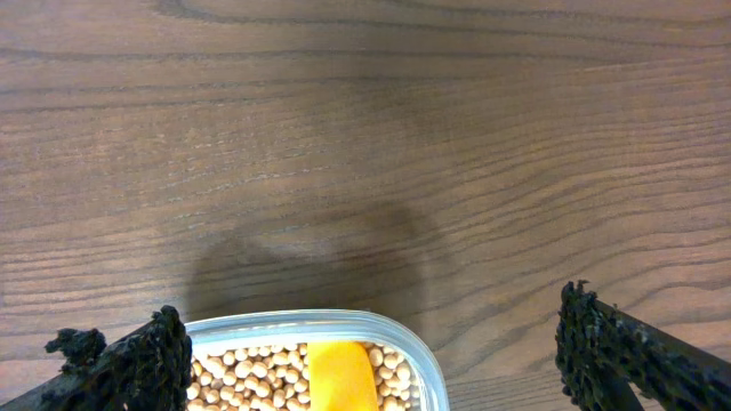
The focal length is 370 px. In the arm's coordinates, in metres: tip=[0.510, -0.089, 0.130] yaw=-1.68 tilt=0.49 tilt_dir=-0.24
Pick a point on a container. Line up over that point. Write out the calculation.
Container: pixel (300, 325)
Going straight down, the gripper lands at: (347, 271)
Gap right in the image ~ -0.023 m
Gap up in the image ~ -0.015 m
Image right, in the arm's axes = (cos(yaw), sin(yaw)) = (cos(-1.68), sin(-1.68)) = (-0.109, -0.994)
Image up, in the arm's axes = (-sin(yaw), cos(yaw)) = (0.994, -0.109)
Move = gap right * image right + gap up * image up = -0.023 * (-0.109, -0.994) + (-0.015) * (0.994, -0.109) = (-0.012, 0.024) m
New position = tip + move = (0.510, -0.089) + (-0.012, 0.024) = (0.498, -0.065) m
Distance to move = sqrt((-0.012)**2 + 0.024**2) = 0.027 m
Lined up already (within 0.02 m)? 0.027 >= 0.02, so no
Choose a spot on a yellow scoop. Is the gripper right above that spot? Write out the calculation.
Yellow scoop: pixel (340, 371)
Going straight down, the gripper lands at: (347, 271)
Gap right in the image ~ -0.004 m
Gap up in the image ~ -0.038 m
Image right, in the arm's axes = (cos(yaw), sin(yaw)) = (cos(-1.68), sin(-1.68)) = (-0.109, -0.994)
Image up, in the arm's axes = (-sin(yaw), cos(yaw)) = (0.994, -0.109)
Move = gap right * image right + gap up * image up = -0.004 * (-0.109, -0.994) + (-0.038) * (0.994, -0.109) = (-0.037, 0.008) m
New position = tip + move = (0.510, -0.089) + (-0.037, 0.008) = (0.473, -0.081) m
Distance to move = sqrt((-0.037)**2 + 0.008**2) = 0.038 m
Lined up (within 0.02 m)? 0.038 >= 0.02, so no
